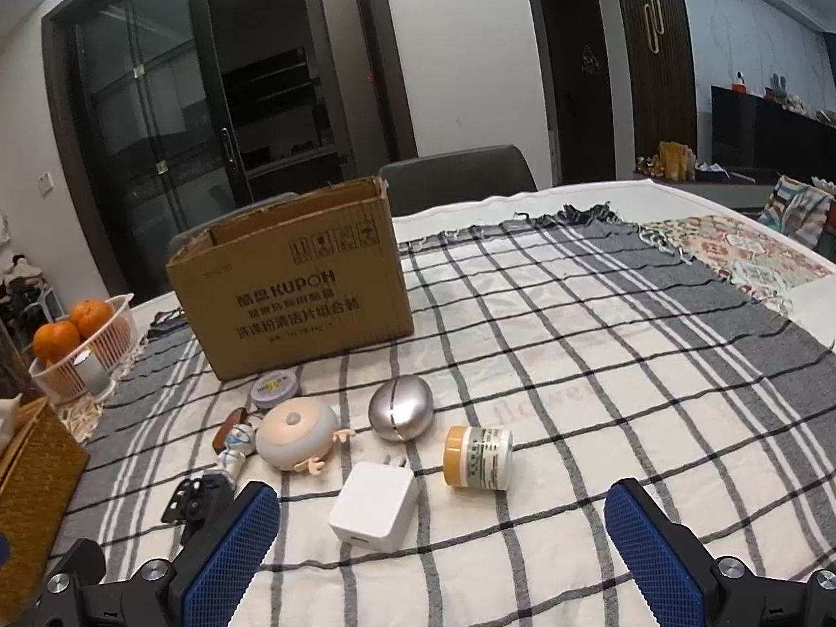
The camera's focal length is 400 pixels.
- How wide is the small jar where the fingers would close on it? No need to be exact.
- Approximately 4 centimetres.
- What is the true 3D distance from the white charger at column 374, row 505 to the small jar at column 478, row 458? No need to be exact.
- Approximately 7 centimetres.
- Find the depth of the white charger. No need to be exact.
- Approximately 24 centimetres.
